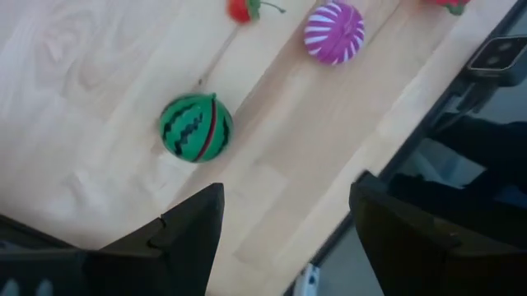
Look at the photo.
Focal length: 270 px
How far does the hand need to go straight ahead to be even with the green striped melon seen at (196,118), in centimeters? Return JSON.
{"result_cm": 11.2}
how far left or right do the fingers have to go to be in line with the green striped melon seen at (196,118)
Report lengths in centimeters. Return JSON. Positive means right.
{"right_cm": -6.6}
